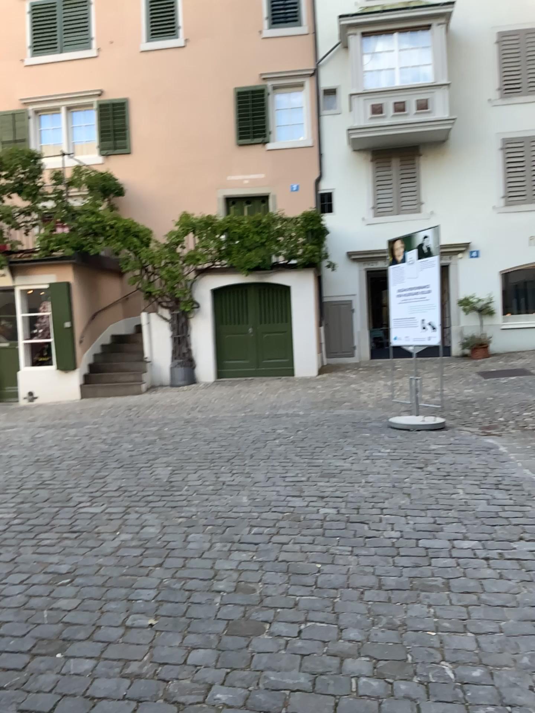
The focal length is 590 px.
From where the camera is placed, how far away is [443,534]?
3.50 m

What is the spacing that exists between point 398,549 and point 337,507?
78 cm

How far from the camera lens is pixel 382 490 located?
4.38m

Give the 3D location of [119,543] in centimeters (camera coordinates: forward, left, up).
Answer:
(357, 88, -117)

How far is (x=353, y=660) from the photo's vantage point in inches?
90.2

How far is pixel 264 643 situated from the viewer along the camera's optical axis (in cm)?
244

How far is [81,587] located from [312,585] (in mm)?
1168

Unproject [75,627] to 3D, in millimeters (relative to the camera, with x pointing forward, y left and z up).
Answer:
(2623, 845, -1230)

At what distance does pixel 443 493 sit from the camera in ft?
13.9

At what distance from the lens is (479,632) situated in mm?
2461

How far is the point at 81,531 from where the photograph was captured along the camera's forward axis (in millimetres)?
3799

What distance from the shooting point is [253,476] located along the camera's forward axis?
16.1 feet

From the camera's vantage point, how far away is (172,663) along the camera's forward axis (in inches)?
91.9

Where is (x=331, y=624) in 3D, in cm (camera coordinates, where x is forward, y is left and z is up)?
(256, -28, -119)
